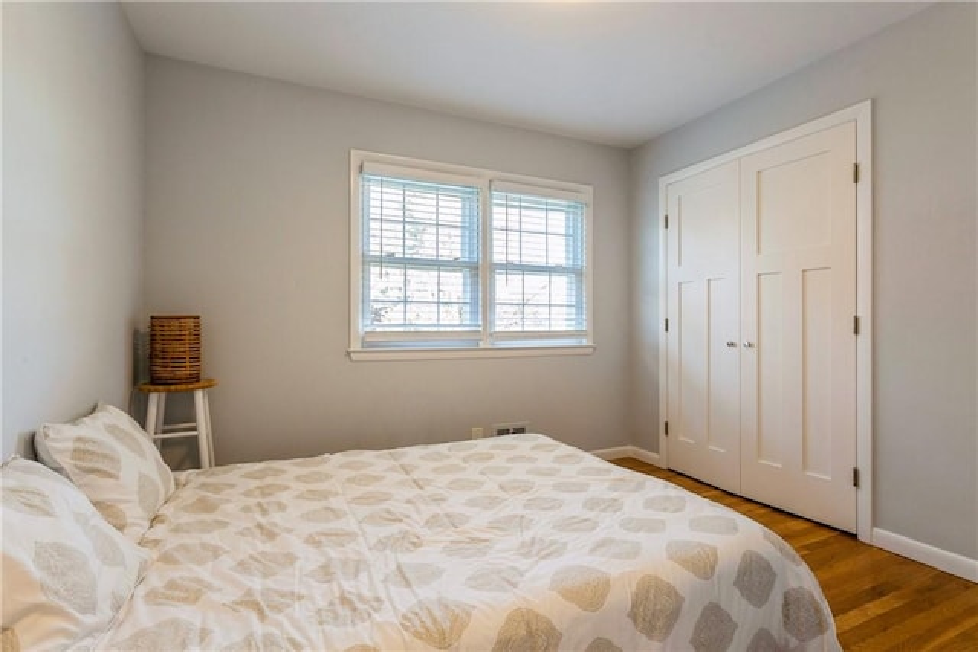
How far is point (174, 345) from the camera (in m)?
2.254
